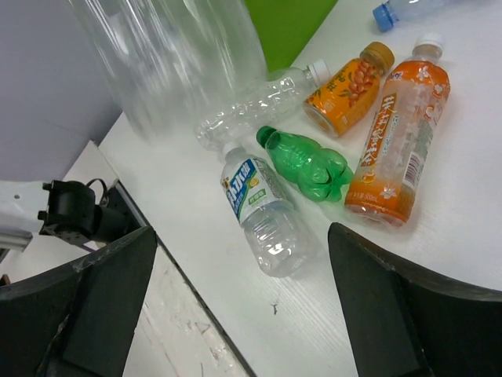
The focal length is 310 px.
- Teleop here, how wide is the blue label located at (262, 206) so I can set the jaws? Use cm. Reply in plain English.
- The blue label located at (262, 206): about 6.6 cm.
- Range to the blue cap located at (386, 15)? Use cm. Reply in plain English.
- Maybe 39.5 cm.
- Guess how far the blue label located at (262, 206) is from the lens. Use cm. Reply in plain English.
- I'd say 35.9 cm.
